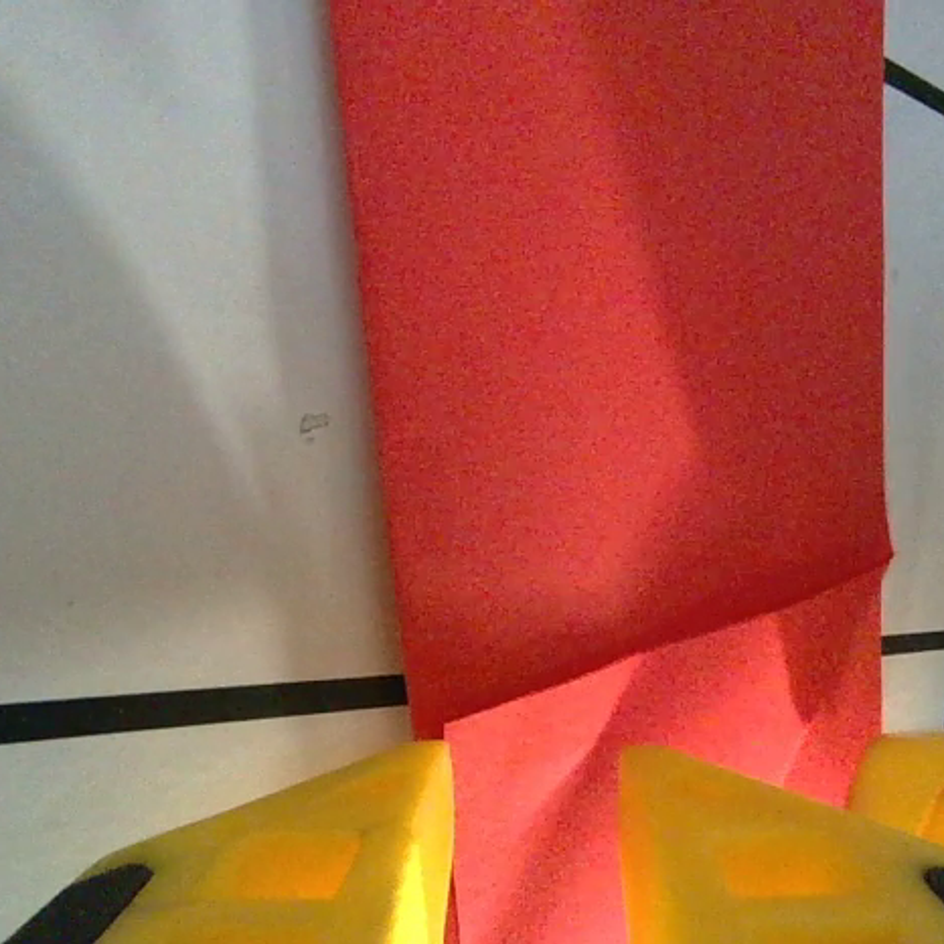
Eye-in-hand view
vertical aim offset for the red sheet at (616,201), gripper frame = 6 centimeters up.
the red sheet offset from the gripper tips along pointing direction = 4 centimeters.
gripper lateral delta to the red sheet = 1 centimeter right.
